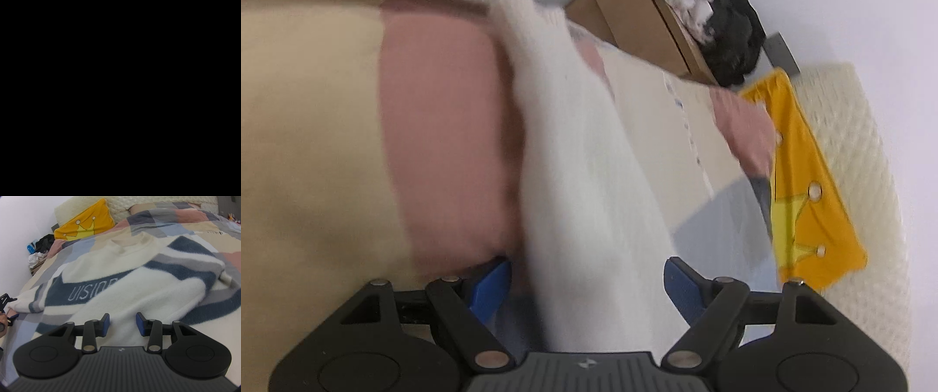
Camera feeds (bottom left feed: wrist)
ok so the bed at (195, 230) and the surface at (127, 199), which one is further away from the camera in this shot Answer: surface at (127, 199)
Say whether the surface at (187, 329) is located less than 160mm from the camera that shot this. Yes or no? Answer: yes
Taking depth into account, what's the distance between the bed at (195, 230) and the surface at (127, 199), in millimeters? Answer: 720
Need depth of the surface at (52, 259) from the camera. Give it in millimeters. Answer: 748
For my depth test, please say which of the surface at (128, 270) and the surface at (106, 219) is the farther object. Answer: surface at (106, 219)
What distance separates the surface at (88, 214) from the camera, in millimeters? Answer: 813
